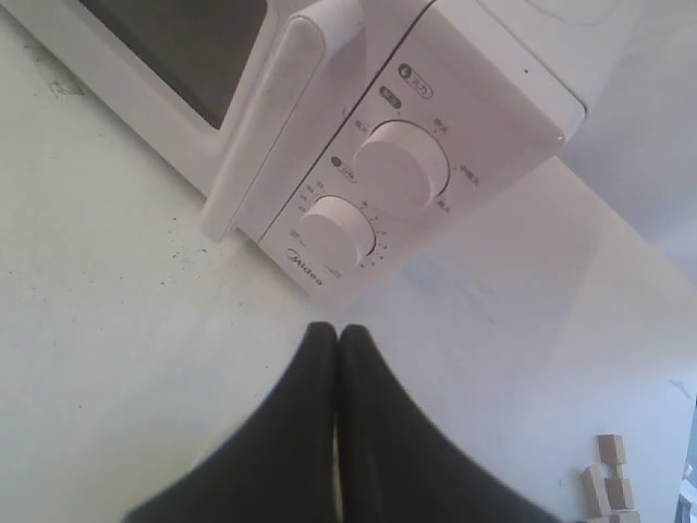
Question: how far is it the spot at pixel (130, 180) to the spot at pixel (291, 292)
(in cm) No need to be exact.
Answer: 15cm.

Question: The spot at pixel (34, 482) — depth, in cm? No need to be exact.
Answer: 30cm.

Question: Range to the spot at pixel (452, 163), in cm? No need to be exact.
Answer: 26cm.

Question: Depth to the spot at pixel (291, 292), please. (in cm) No need to be exact.
Answer: 43cm.

Question: The spot at pixel (464, 438) further away than the spot at pixel (249, 20)? True or false?
Answer: True.

Question: If I'm looking through this camera, how far away is the spot at pixel (351, 182), in cm? No need to be exact.
Answer: 31cm.

Question: distance camera the spot at pixel (130, 180)
(in cm) No need to be exact.
Answer: 41cm.

Question: Straight-line distance, the spot at pixel (249, 20) to the spot at pixel (452, 163), in cm? No need to be exact.
Answer: 13cm.

